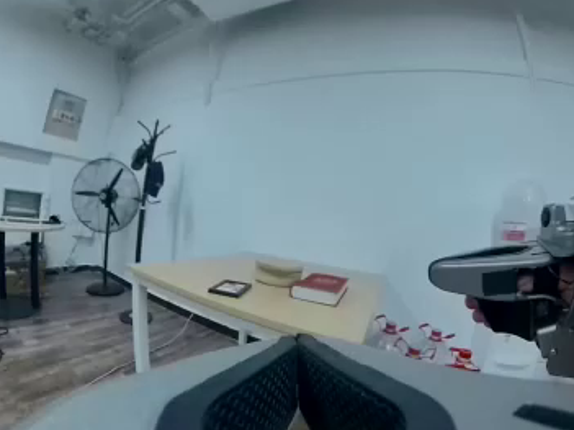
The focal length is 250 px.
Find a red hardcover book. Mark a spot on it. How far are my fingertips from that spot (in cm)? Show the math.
Where the fingertips would meet: at (304, 327), depth ≈ 11.0 cm
Red hardcover book: at (319, 288), depth ≈ 84.8 cm
Ahead = object depth − fingertip depth = 84.8 − 11.0 = 73.8 cm
Right of the fingertips ≈ 10.5 cm
Down from the fingertips ≈ 21.0 cm
Distance = √(ahead² + right² + down²) = √(73.8² + 10.5² + 21.0²) = 77.4 cm
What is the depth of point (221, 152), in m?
2.001
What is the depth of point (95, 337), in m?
1.400
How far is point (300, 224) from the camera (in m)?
1.670
